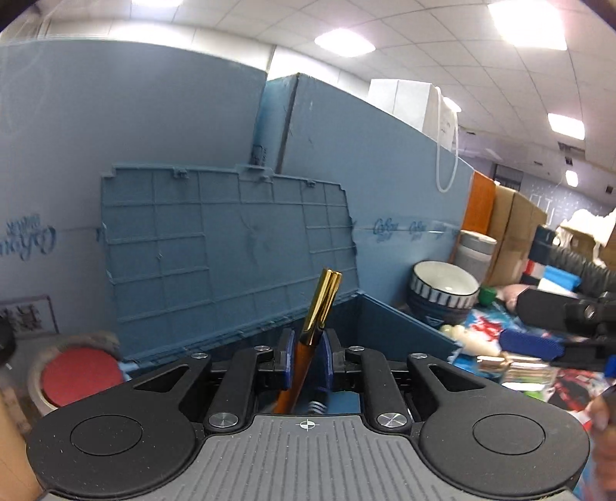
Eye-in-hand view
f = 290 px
Could you figure out which of the gold-capped orange pen located at (319, 308) and the open dark-blue plastic crate located at (400, 320) is farther away?
A. the gold-capped orange pen B. the open dark-blue plastic crate
B
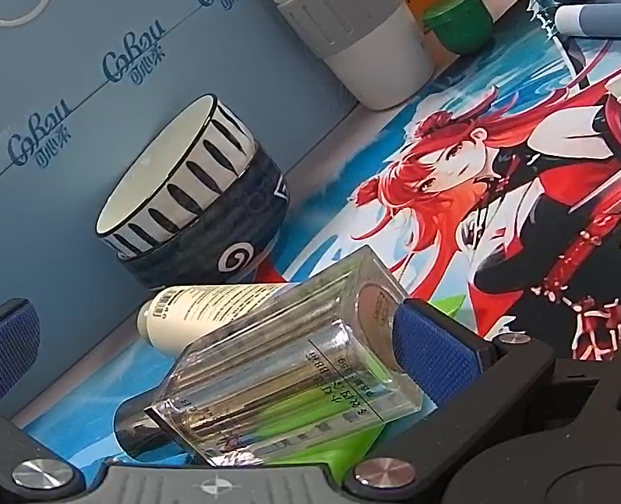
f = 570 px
Could you figure out which of point (347, 109) and point (525, 350) is farther away?
A. point (347, 109) B. point (525, 350)
A
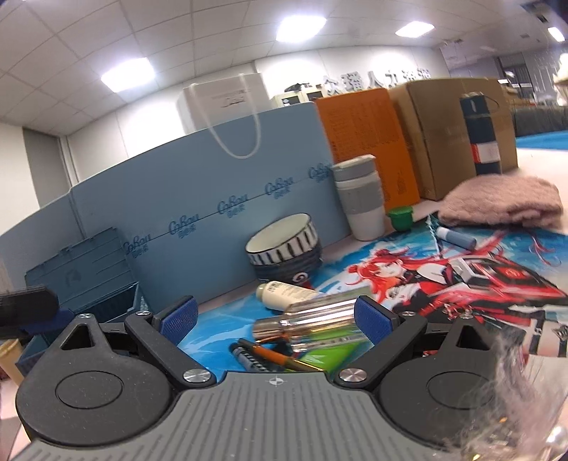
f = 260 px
Could you figure out which of the gold cap located at (312, 319) and the blue printed mat located at (461, 269) is farther away?
A. the gold cap B. the blue printed mat
B
